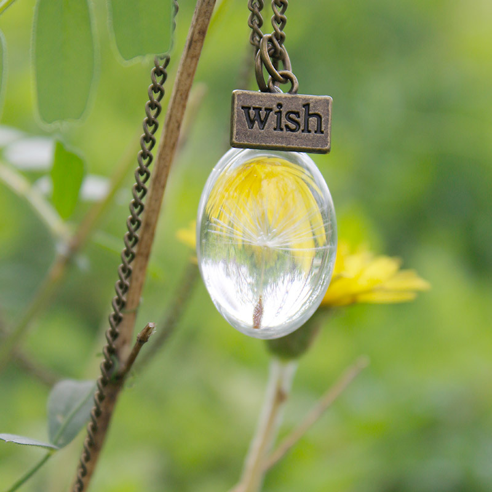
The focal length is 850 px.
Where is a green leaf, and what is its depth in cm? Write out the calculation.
Pixel: (66, 179)
Endpoints: (63, 144), (66, 218)
Size in the image = √((66 − 63)² + (218 − 144)²) = 74 px
Real size ≈ 1.2 cm
Depth = focal length × real size ÷ size in the image = 850 × 1.2 ÷ 74 = 13.8 cm
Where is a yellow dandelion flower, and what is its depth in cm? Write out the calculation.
Pixel: (370, 280)
Endpoints: (332, 276), (429, 285)
Size in the image = √((429 − 332)² + (285 − 276)²) = 97 px
Real size ≈ 1.7 cm
Depth = focal length × real size ÷ size in the image = 850 × 1.7 ÷ 97 = 14.9 cm
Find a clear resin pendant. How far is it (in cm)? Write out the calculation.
Pixel: (265, 239)
Endpoints: (263, 150), (269, 337)
Size in the image = √((269 − 263)² + (337 − 150)²) = 187 px
Real size ≈ 2.5 cm
Depth = focal length × real size ÷ size in the image = 850 × 2.5 ÷ 187 = 11.4 cm
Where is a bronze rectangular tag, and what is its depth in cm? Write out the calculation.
Pixel: (281, 121)
Endpoints: (230, 117), (330, 126)
Size in the image = √((330 − 230)² + (126 − 117)²) = 100 px
Real size ≈ 1.3 cm
Depth = focal length × real size ÷ size in the image = 850 × 1.3 ÷ 100 = 11.1 cm
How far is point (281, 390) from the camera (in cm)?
14.9
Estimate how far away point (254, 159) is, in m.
0.12
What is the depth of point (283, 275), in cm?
11.5
